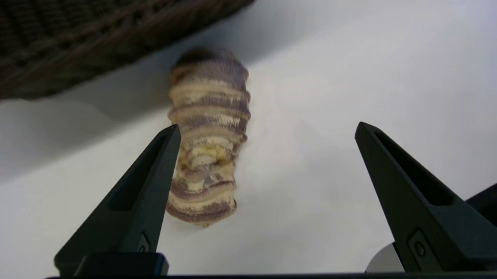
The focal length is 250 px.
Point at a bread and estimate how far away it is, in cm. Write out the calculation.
Position in the image: (207, 135)
Edge pixels: (203, 226), (212, 51)
Apparent size = sqrt((212 - 203)**2 + (226 - 51)**2) = 175 px
True size ~ 14.5 cm
Distance = focal length * true size / apparent size = 250 * 14.5 / 175 = 20.7 cm
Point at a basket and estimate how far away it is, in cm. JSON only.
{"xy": [77, 38], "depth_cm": 13.5}
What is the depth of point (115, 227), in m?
0.068
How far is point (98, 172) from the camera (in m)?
0.224
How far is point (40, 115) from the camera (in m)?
0.223
